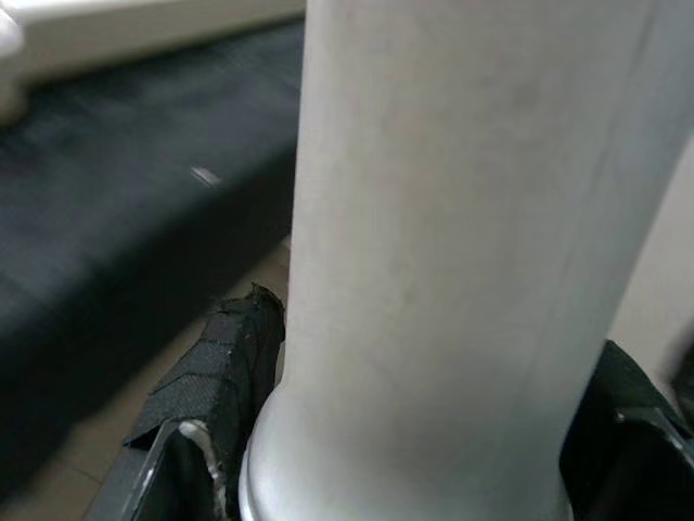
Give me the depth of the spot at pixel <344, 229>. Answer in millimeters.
54 millimeters
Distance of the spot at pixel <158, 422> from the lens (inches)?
2.3 inches
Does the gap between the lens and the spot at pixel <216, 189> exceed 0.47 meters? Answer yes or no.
no
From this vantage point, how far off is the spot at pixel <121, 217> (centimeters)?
19.6 centimeters
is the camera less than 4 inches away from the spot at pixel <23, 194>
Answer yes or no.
no
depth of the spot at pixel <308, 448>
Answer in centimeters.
6.1 centimeters
